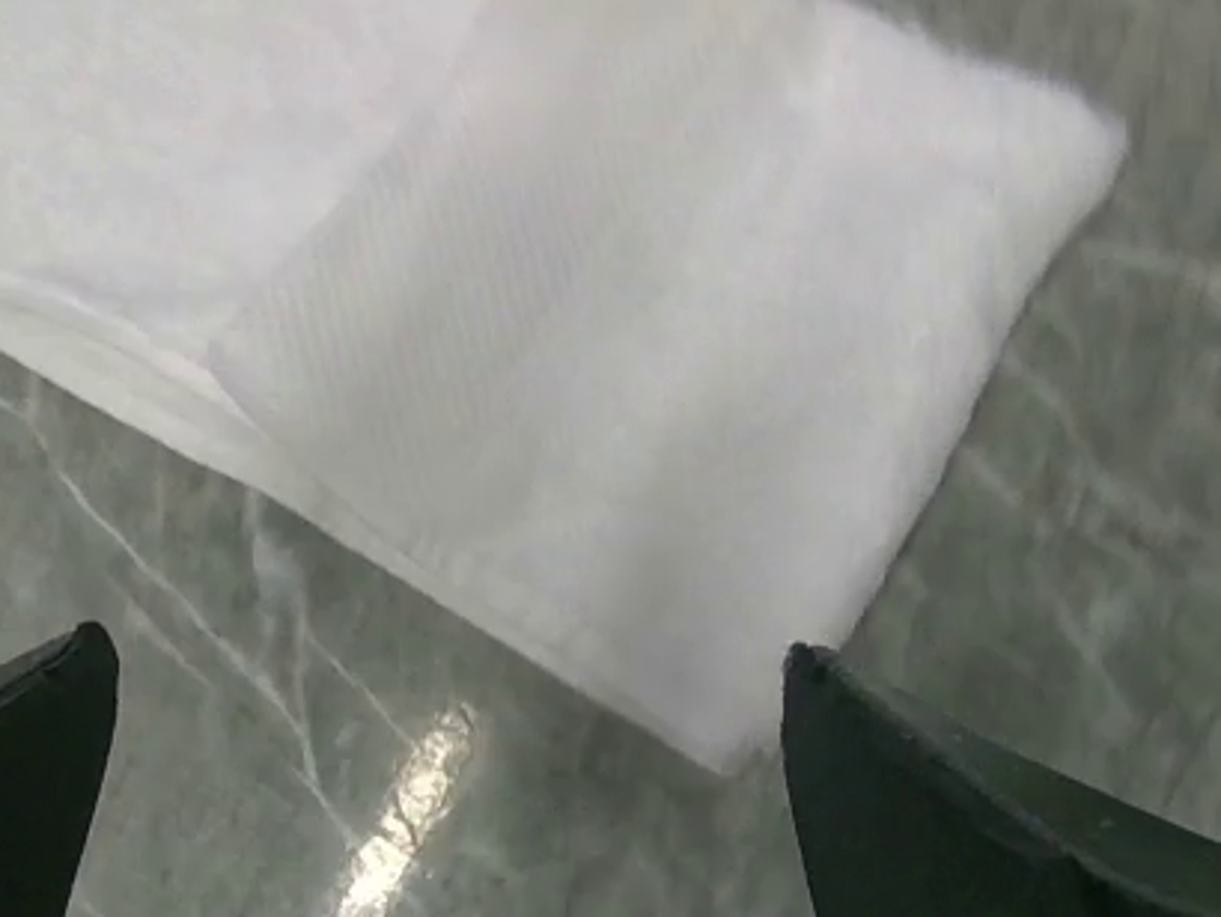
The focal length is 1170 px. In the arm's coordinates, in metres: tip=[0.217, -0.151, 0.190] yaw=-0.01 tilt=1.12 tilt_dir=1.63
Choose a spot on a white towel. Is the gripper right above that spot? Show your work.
White towel: pixel (564, 251)
Going straight down, the gripper lands at: (562, 741)
Error right in the picture ≈ 0.003 m
Error up in the picture ≈ 0.134 m
Picture right, in the arm's axes = (cos(yaw), sin(yaw)) = (cos(-0.01), sin(-0.01)) = (1.000, -0.010)
Picture up, in the arm's axes = (-sin(yaw), cos(yaw)) = (0.010, 1.000)
Move = error right × picture right + error up × picture up = 0.003 × (1.000, -0.010) + 0.134 × (0.010, 1.000) = (0.004, 0.134) m
Goal = tip + move = (0.217, -0.151) + (0.004, 0.134) = (0.221, -0.017) m
Distance to move = √(0.004² + 0.134²) = 0.134 m
Lined up (within 0.02 m)? 0.134 ≥ 0.02, so no
